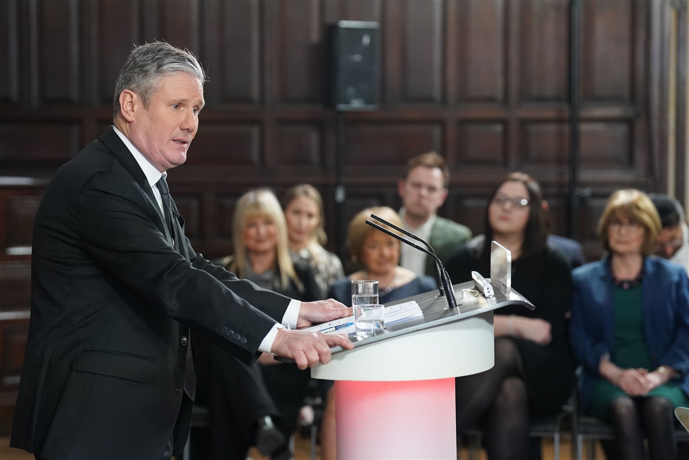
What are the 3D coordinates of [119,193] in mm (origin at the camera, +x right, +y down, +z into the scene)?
(-506, -82, 3506)

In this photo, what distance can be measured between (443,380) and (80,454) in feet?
3.15

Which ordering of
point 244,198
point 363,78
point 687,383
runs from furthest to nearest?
1. point 363,78
2. point 244,198
3. point 687,383

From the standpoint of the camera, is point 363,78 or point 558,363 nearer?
point 558,363

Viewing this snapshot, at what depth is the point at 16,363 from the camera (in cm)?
945

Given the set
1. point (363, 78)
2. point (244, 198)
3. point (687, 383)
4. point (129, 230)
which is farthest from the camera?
point (363, 78)

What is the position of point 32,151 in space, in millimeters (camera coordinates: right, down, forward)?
(-2297, -576, 11469)

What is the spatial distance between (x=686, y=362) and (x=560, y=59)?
16.8 ft

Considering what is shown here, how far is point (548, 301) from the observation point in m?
6.98

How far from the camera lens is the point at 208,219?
37.6 ft

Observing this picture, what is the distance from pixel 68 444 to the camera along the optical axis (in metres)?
3.43

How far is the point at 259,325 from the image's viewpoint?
3.49 m

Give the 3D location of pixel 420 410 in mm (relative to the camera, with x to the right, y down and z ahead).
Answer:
(186, 440, 3789)

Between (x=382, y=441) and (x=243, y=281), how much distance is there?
70 centimetres

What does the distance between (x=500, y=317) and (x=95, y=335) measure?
361 cm

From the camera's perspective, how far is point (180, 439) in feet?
13.1

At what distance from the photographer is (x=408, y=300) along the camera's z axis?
14.5 feet

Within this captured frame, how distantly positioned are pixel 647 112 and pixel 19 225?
4.64 meters

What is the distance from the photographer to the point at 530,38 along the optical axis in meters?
11.4

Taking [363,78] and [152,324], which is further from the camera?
[363,78]

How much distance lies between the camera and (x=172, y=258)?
137 inches

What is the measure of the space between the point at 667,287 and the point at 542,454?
0.92 meters
